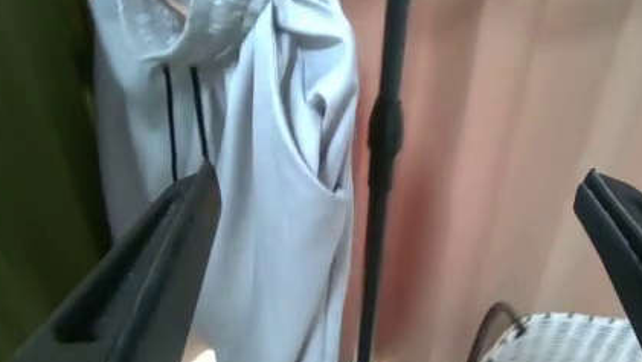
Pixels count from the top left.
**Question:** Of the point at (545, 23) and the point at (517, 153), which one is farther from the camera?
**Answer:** It's the point at (517, 153).

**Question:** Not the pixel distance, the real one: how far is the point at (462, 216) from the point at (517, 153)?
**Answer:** That's roughly 14.7 centimeters.

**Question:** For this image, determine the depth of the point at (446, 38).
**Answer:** Looks like 66.3 centimeters.

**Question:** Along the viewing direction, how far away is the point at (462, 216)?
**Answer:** The point at (462, 216) sits about 84.8 centimeters away.

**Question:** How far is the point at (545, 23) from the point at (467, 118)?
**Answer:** I get 16.5 centimeters.

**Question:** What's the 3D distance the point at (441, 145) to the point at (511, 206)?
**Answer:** Somewhere around 18.6 centimeters.

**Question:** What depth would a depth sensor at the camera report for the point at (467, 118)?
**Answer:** The depth is 73.4 centimeters.

